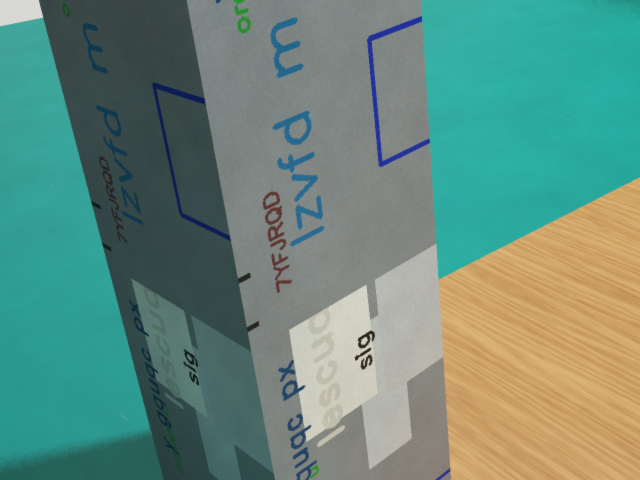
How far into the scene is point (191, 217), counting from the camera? Point (191, 217) is at a depth of 22.8cm.
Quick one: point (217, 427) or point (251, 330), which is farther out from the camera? Of the pair point (251, 330) and point (217, 427), the one farther out is point (217, 427).
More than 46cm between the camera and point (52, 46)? Nope
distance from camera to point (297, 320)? Point (297, 320) sits 24.0cm from the camera.
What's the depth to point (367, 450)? Measured from the camera, point (367, 450) is 27.7cm away.
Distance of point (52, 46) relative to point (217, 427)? A straight line from point (217, 427) to point (52, 46) would be 11.7cm long.
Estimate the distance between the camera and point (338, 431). The photo places point (338, 431) at a depth of 26.5cm.
